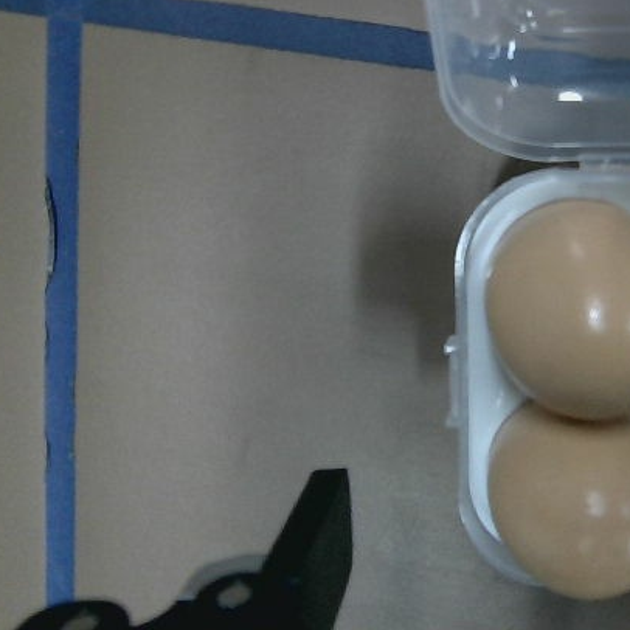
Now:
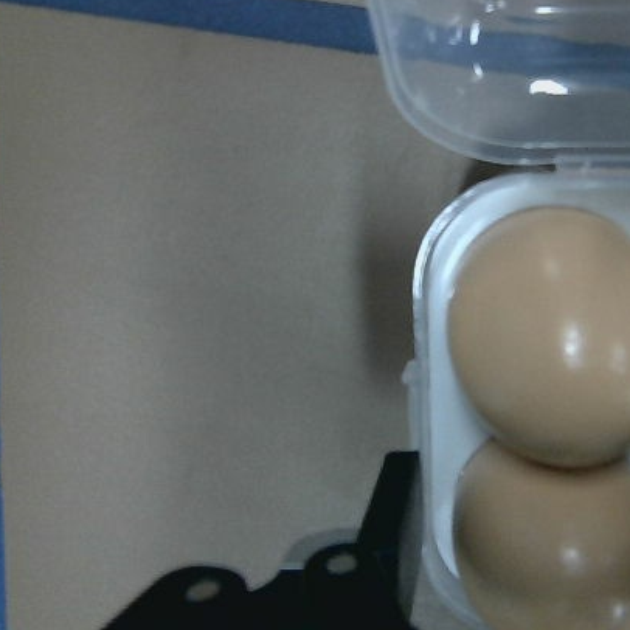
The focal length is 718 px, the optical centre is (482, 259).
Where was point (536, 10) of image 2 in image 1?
[562, 30]
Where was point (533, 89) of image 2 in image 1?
[560, 97]
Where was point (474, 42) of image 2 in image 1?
[510, 58]
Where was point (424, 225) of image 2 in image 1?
[462, 217]
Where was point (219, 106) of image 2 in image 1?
[281, 114]
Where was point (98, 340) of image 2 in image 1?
[167, 323]
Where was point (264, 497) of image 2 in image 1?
[313, 466]
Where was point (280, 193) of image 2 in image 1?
[333, 190]
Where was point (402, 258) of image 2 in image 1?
[441, 245]
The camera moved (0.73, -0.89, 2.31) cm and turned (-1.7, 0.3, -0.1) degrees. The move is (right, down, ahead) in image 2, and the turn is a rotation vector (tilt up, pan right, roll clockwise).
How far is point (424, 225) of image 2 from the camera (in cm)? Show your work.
Same point in image 1: (462, 217)
Lens distortion: small
Without the rotation = (462, 217) rotated by (1.7, -0.3, 0.1) degrees = (458, 196)
Parallax in x = 458 - 424 = 34 px
Pixels from centre = 458 - 482 = -24 px
Depth = (focal length * move right - pixels from centre * move ahead) / parallax = (718 * 0.73 - (-24) * 2.31) / 34 = (524.14 - (-55.44)) / 34 = 579.58 / 34 = 17.0 cm
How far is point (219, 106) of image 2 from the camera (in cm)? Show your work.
Same point in image 1: (281, 114)
Lens distortion: small
Without the rotation = (281, 114) rotated by (1.7, -0.3, 0.1) degrees = (276, 91)
Parallax in x = 276 - 219 = 57 px
Pixels from centre = 276 - 482 = -206 px
Depth = (focal length * move right - pixels from centre * move ahead) / parallax = (718 * 0.73 - (-206) * 2.31) / 57 = (524.14 - (-475.86)) / 57 = 1000 / 57 = 17.5 cm
